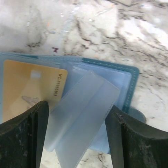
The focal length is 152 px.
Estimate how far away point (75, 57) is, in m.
0.157
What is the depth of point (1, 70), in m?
0.124
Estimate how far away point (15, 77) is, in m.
0.130
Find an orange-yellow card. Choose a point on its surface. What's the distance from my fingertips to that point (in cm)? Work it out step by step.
Where the fingertips would meet: at (75, 104), depth ≈ 14.9 cm
Orange-yellow card: at (30, 87), depth ≈ 13.7 cm
Forward = object depth - fingertip depth = 13.7 - 14.9 = -1.2 cm
Right of the fingertips ≈ -4.1 cm
Down from the fingertips ≈ -1.6 cm
Total distance = √(forward² + right² + down²) = √((-1.2)² + (-4.1)² + (-1.6)²) = 4.6 cm
